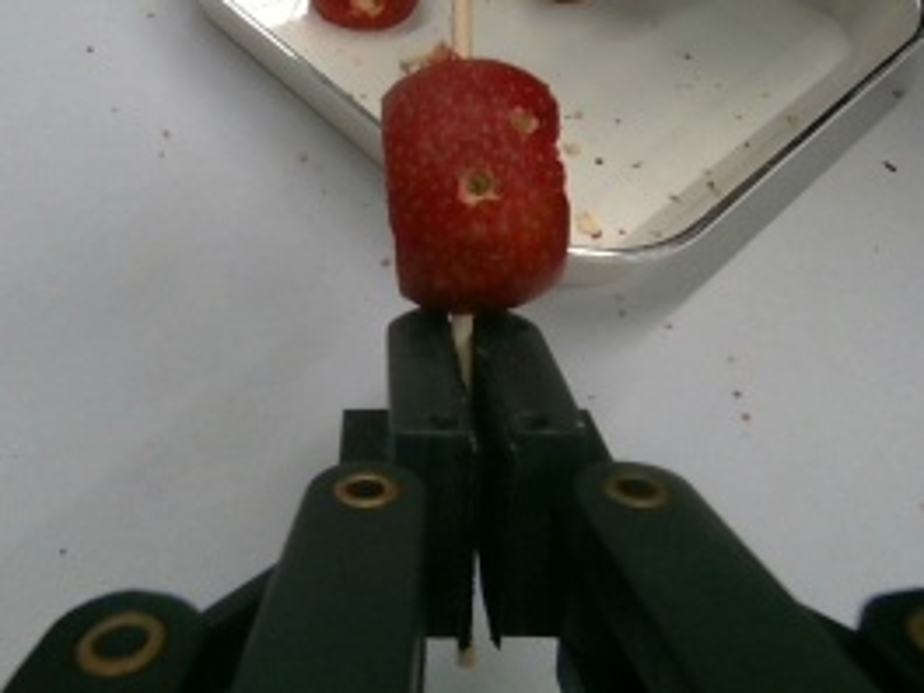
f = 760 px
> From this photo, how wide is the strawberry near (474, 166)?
19mm
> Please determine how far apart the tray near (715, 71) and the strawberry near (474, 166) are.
139mm
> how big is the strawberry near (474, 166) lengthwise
28mm
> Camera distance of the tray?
190mm
